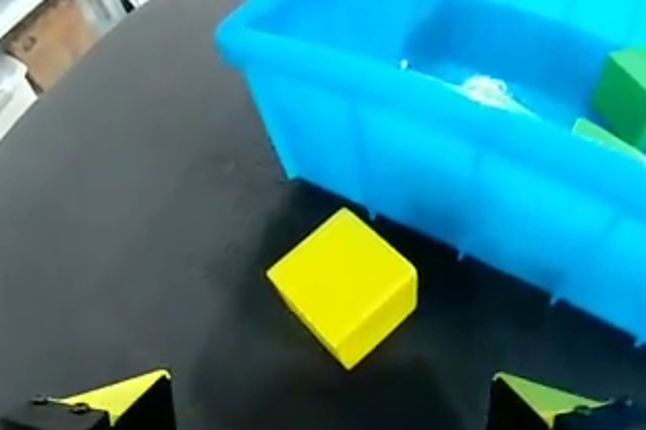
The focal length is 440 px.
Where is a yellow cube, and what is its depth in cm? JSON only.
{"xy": [343, 285], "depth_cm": 11.6}
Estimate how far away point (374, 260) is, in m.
0.118
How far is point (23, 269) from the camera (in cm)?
17.5
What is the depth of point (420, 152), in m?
0.109
